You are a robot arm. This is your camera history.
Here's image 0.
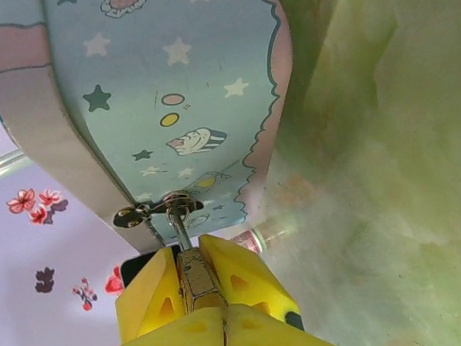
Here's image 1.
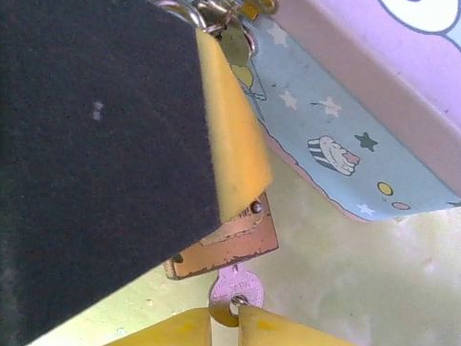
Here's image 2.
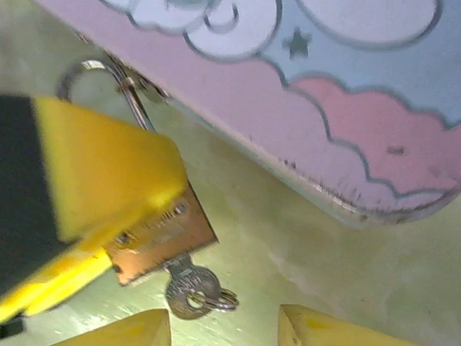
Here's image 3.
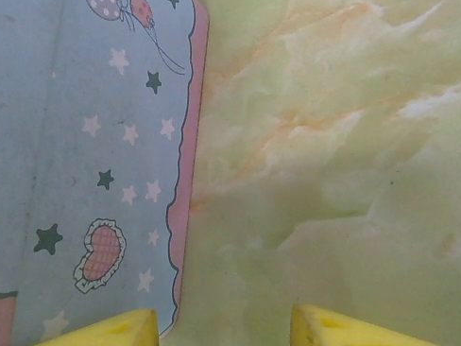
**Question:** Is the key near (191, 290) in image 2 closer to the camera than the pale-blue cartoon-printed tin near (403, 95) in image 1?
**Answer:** no

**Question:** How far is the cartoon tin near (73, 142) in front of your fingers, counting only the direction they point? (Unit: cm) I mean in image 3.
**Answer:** 1.0 centimetres

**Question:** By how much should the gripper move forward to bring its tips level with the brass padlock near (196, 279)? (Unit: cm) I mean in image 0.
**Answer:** 1.5 centimetres

